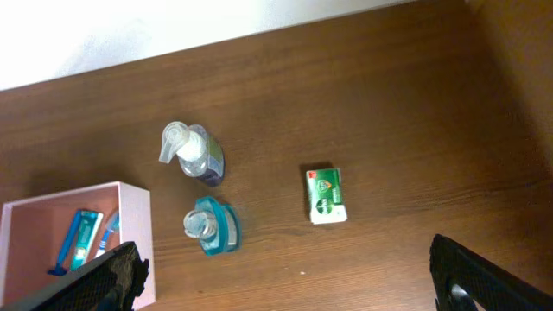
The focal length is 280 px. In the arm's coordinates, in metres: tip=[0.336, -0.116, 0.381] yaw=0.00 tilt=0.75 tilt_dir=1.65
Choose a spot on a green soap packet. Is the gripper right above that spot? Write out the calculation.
Green soap packet: at (327, 212)
Spot straight below the gripper: (291, 248)
Offset right in the image ≈ 0.057 m
Offset up in the image ≈ 0.054 m
Image right, in the arm's axes = (cos(yaw), sin(yaw)) = (cos(0.00), sin(0.00)) = (1.000, 0.000)
Image up, in the arm's axes = (-sin(yaw), cos(yaw)) = (0.000, 1.000)
Move = offset right · image right + offset up · image up = 0.057 · (1.000, 0.000) + 0.054 · (0.000, 1.000) = (0.057, 0.054) m
Target = tip + move = (0.336, -0.116) + (0.057, 0.054) = (0.393, -0.062) m
Distance to move = √(0.057² + 0.054²) = 0.079 m
Lined up (within 0.02 m)? 0.079 ≥ 0.02, so no
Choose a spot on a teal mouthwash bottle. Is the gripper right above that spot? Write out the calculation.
Teal mouthwash bottle: at (212, 225)
Spot straight below the gripper: (291, 248)
Offset right in the image ≈ -0.091 m
Offset up in the image ≈ 0.026 m
Image right, in the arm's axes = (cos(yaw), sin(yaw)) = (cos(0.00), sin(0.00)) = (1.000, 0.000)
Image up, in the arm's axes = (-sin(yaw), cos(yaw)) = (0.000, 1.000)
Move = offset right · image right + offset up · image up = -0.091 · (1.000, 0.000) + 0.026 · (0.000, 1.000) = (-0.091, 0.026) m
Target = tip + move = (0.336, -0.116) + (-0.091, 0.026) = (0.245, -0.090) m
Distance to move = √((-0.091)² + 0.026²) = 0.095 m
Lined up (within 0.02 m)? 0.095 ≥ 0.02, so no
